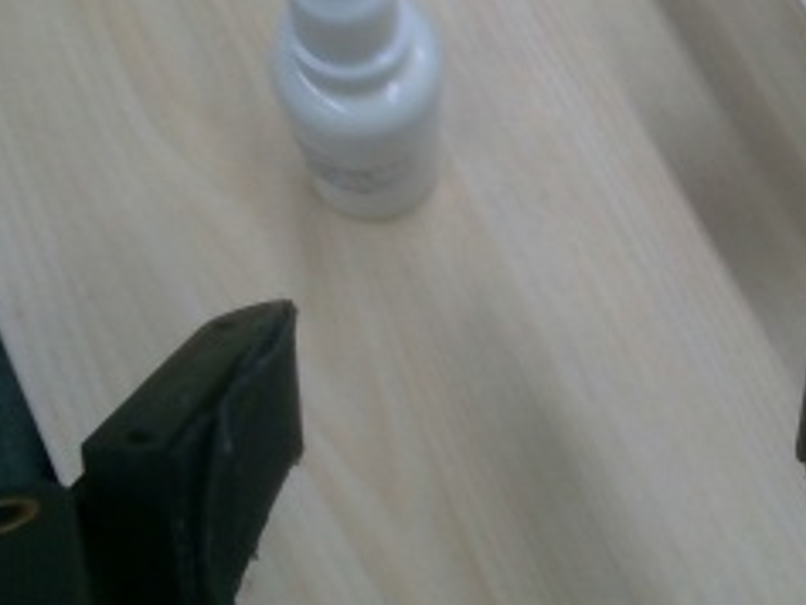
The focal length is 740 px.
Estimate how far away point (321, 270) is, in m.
0.174
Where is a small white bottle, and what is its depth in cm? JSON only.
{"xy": [355, 56], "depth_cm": 11.5}
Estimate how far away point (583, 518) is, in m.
0.168
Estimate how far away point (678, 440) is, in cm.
17.2
